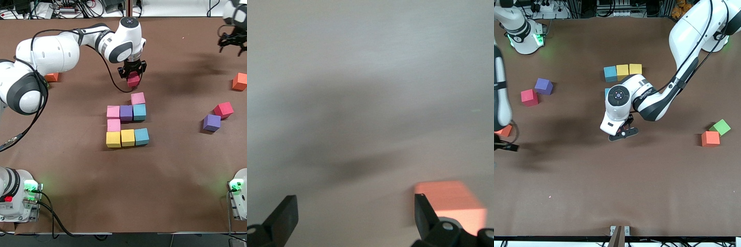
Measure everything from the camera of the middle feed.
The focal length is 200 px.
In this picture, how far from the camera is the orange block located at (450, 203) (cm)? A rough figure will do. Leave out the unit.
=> 23
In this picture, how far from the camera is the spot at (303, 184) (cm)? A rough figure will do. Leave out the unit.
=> 27
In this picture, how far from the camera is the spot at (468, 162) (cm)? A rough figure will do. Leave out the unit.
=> 27
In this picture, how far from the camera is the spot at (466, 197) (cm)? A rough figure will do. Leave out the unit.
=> 24
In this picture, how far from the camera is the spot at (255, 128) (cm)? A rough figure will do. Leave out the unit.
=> 25
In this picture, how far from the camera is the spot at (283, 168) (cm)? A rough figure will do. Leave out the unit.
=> 27
